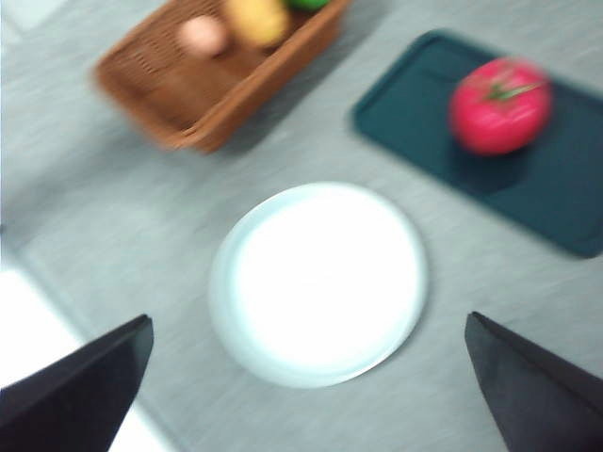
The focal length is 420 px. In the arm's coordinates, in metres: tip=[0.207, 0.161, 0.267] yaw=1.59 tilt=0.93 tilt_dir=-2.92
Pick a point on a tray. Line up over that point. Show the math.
Tray: at (545, 185)
Going straight down, the gripper lands at: (390, 419)
Offset right in the image ≈ 0.154 m
Offset up in the image ≈ 0.185 m
Image right, in the arm's axes = (cos(yaw), sin(yaw)) = (cos(1.59), sin(1.59)) = (-0.019, 1.000)
Image up, in the arm's axes = (-sin(yaw), cos(yaw)) = (-1.000, -0.019)
Move = offset right · image right + offset up · image up = 0.154 · (-0.019, 1.000) + 0.185 · (-1.000, -0.019) = (-0.188, 0.150) m
Goal = tip + move = (0.207, 0.161) + (-0.188, 0.150) = (0.019, 0.311) m
Distance to move = √((-0.188)² + 0.150²) = 0.241 m
Lined up already (within 0.02 m)? 0.241 ≥ 0.02, so no
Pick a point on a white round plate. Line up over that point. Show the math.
White round plate: at (318, 282)
Going straight down, the gripper lands at: (390, 419)
Offset right in the image ≈ -0.052 m
Offset up in the image ≈ 0.112 m
Image right, in the arm's axes = (cos(yaw), sin(yaw)) = (cos(1.59), sin(1.59)) = (-0.019, 1.000)
Image up, in the arm's axes = (-sin(yaw), cos(yaw)) = (-1.000, -0.019)
Move = offset right · image right + offset up · image up = -0.052 · (-0.019, 1.000) + 0.112 · (-1.000, -0.019) = (-0.111, -0.054) m
Goal = tip + move = (0.207, 0.161) + (-0.111, -0.054) = (0.096, 0.107) m
Distance to move = √((-0.111)² + (-0.054)²) = 0.123 m
Lined up already (within 0.02 m)? 0.123 ≥ 0.02, so no
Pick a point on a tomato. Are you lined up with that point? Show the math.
Tomato: at (501, 104)
Going straight down, the gripper lands at: (390, 419)
Offset right in the image ≈ 0.118 m
Offset up in the image ≈ 0.228 m
Image right, in the arm's axes = (cos(yaw), sin(yaw)) = (cos(1.59), sin(1.59)) = (-0.019, 1.000)
Image up, in the arm's axes = (-sin(yaw), cos(yaw)) = (-1.000, -0.019)
Move = offset right · image right + offset up · image up = 0.118 · (-0.019, 1.000) + 0.228 · (-1.000, -0.019) = (-0.230, 0.114) m
Goal = tip + move = (0.207, 0.161) + (-0.230, 0.114) = (-0.023, 0.275) m
Distance to move = √((-0.230)² + 0.114²) = 0.257 m
Lined up (within 0.02 m)? 0.257 ≥ 0.02, so no
